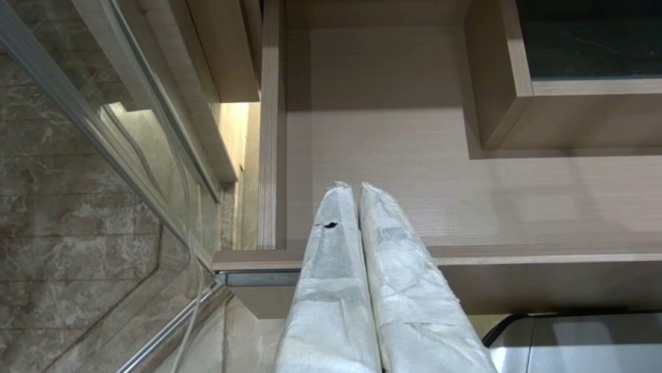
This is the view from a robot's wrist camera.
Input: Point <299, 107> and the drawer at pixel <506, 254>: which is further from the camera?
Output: point <299, 107>
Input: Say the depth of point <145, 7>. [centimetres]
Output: 40.6
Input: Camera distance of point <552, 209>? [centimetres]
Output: 51.8
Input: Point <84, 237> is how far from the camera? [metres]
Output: 0.709
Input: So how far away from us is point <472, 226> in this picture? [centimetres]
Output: 50.9
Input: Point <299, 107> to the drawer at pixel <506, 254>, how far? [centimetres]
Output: 31.9
